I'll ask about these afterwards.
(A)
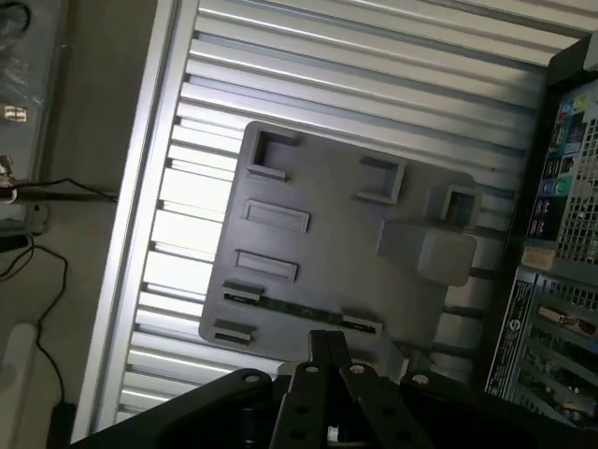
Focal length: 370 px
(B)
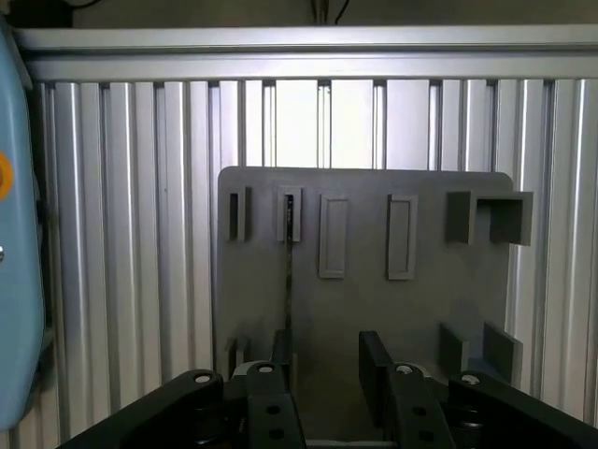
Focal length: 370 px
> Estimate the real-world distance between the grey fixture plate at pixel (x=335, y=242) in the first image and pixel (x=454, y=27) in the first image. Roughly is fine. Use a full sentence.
The real-world distance between the grey fixture plate at pixel (x=335, y=242) in the first image and pixel (x=454, y=27) in the first image is approximately 23 cm.
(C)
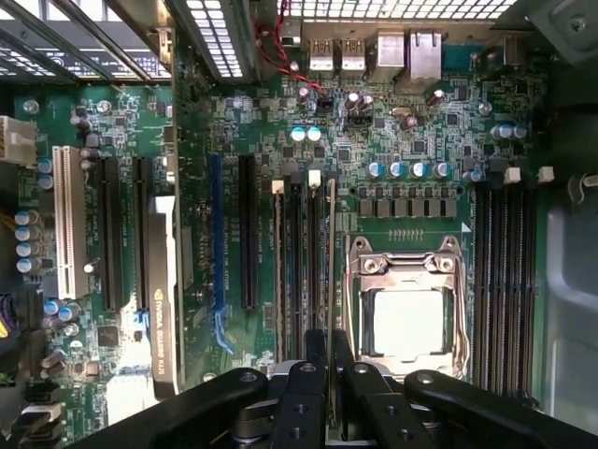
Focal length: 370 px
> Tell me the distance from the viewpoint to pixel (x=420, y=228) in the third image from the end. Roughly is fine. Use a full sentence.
The camera's distance to pixel (x=420, y=228) in the third image from the end comes out to 22 cm.
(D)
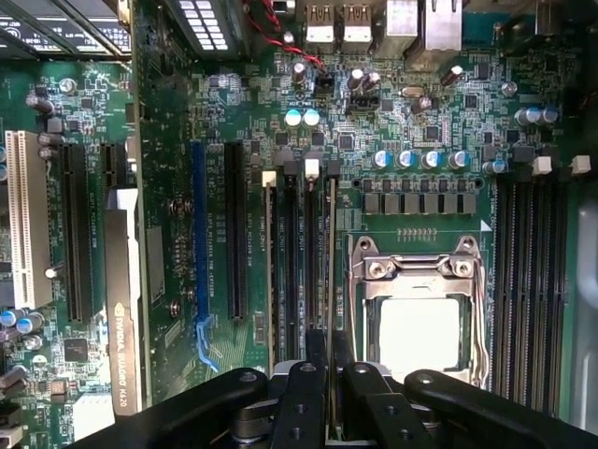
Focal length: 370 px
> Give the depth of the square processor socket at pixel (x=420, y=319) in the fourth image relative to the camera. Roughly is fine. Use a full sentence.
The camera sees the square processor socket at pixel (x=420, y=319) in the fourth image at a depth of 19 cm.
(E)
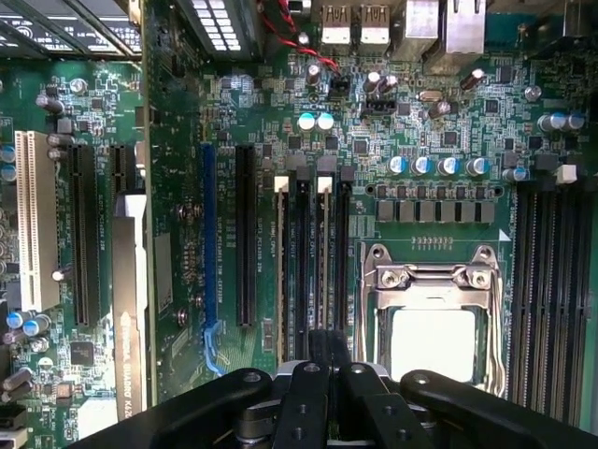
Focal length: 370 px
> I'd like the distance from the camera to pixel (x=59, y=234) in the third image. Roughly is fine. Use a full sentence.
The range from the camera to pixel (x=59, y=234) in the third image is 20 cm.
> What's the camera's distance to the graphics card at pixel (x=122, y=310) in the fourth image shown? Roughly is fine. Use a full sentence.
The graphics card at pixel (x=122, y=310) in the fourth image shown appears at a camera distance of 12 cm.
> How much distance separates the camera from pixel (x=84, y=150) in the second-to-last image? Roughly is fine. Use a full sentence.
The camera depth at pixel (x=84, y=150) in the second-to-last image is 19 cm.
